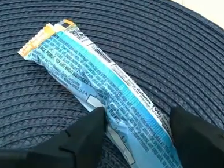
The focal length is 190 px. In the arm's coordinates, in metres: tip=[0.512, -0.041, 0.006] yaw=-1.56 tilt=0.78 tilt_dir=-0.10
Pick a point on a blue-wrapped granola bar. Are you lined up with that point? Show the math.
Blue-wrapped granola bar: pixel (103, 76)
Where the gripper would land if it went straight down: (139, 116)
Gap right in the image ≈ -0.022 m
Gap up in the image ≈ 0.022 m
Image right, in the arm's axes = (cos(yaw), sin(yaw)) = (cos(-1.56), sin(-1.56)) = (0.011, -1.000)
Image up, in the arm's axes = (-sin(yaw), cos(yaw)) = (1.000, 0.011)
Move = gap right × image right + gap up × image up = -0.022 × (0.011, -1.000) + 0.022 × (1.000, 0.011) = (0.022, 0.022) m
Target = tip + move = (0.512, -0.041) + (0.022, 0.022) = (0.534, -0.019) m
Distance to move = √(0.022² + 0.022²) = 0.031 m
Lined up (within 0.02 m)? 0.031 ≥ 0.02, so no
